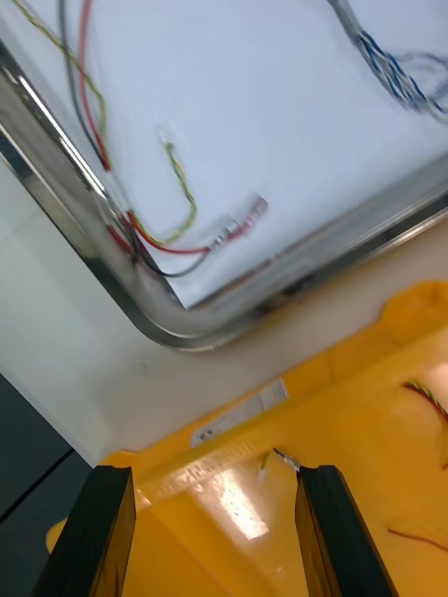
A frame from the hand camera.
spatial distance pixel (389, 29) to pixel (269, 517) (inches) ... 13
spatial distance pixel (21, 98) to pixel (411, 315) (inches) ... 10
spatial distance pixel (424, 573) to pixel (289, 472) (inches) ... 6
